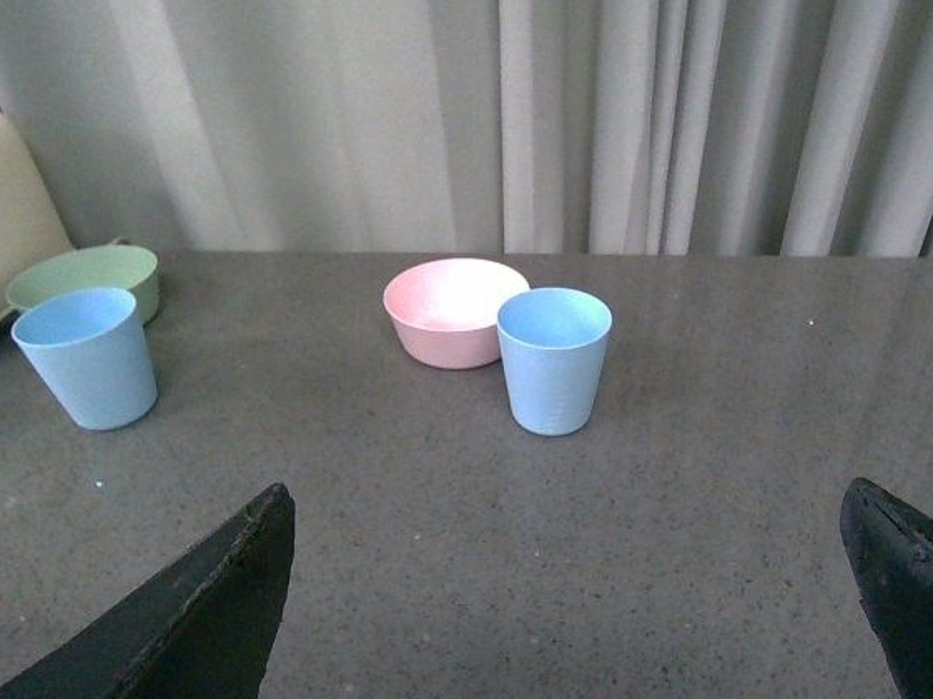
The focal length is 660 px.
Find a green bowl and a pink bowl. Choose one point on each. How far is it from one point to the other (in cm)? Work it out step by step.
Green bowl: at (102, 267), depth ~ 63.2 cm
Pink bowl: at (441, 305), depth ~ 60.0 cm
Difference across the image ~ 33.3 cm
Depth difference = 63.2 - 60.0 = 3.2 cm
Distance = sqrt(difference across the image**2 + depth difference**2) = sqrt(33.3**2 + 3.2**2) = 33.5 cm
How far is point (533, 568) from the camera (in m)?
0.373
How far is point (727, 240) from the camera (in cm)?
72.0
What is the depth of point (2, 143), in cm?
58.6
